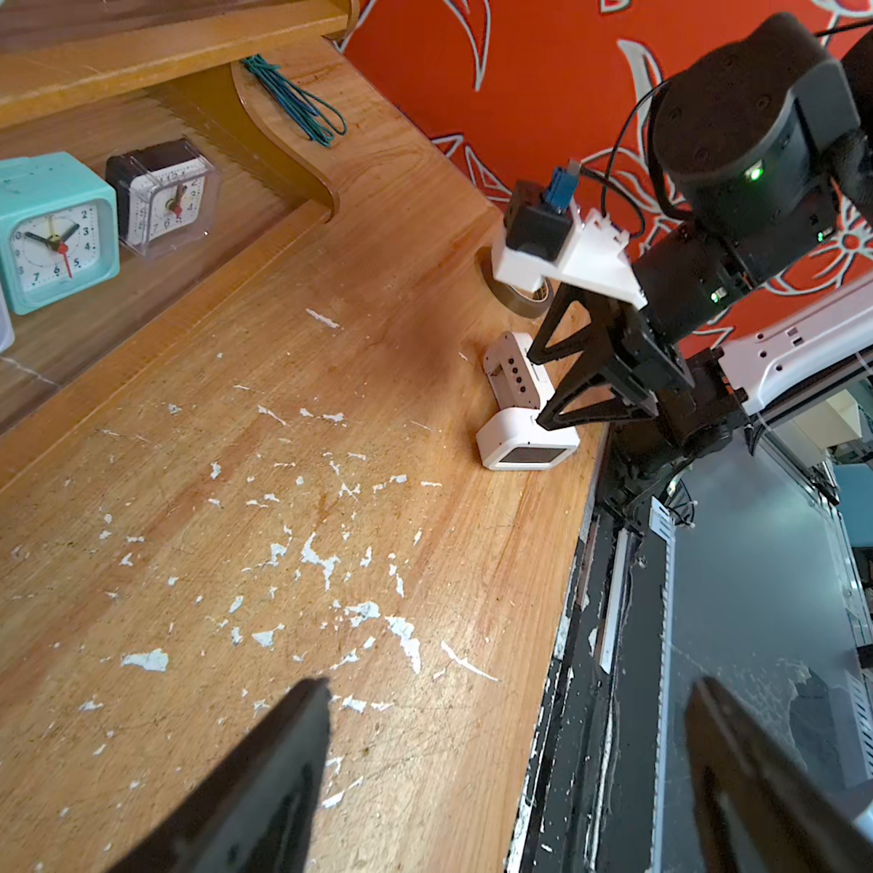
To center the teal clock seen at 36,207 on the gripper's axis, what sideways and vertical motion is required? Left 222 millimetres, up 68 millimetres
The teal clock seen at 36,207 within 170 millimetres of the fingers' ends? Nope
